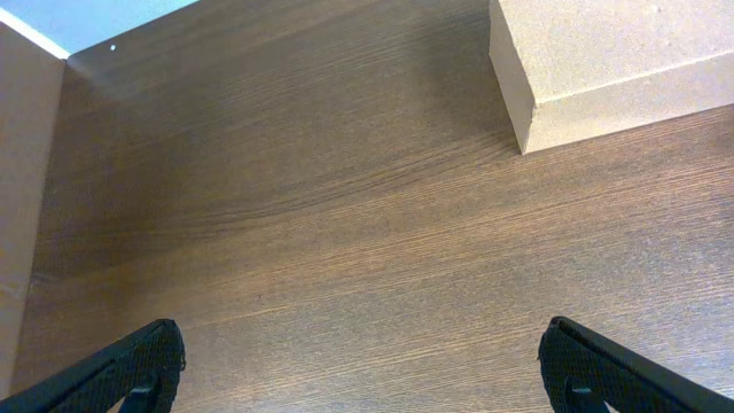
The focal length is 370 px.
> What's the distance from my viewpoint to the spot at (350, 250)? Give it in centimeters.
~39.2 centimeters
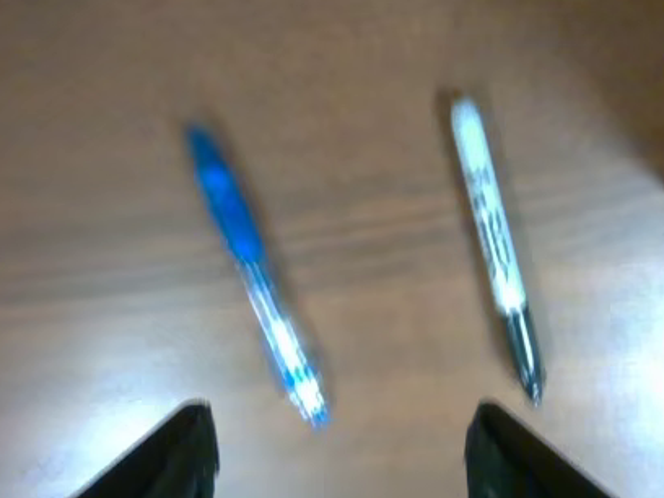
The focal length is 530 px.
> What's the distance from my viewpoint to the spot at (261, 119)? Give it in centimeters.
~19.3 centimeters
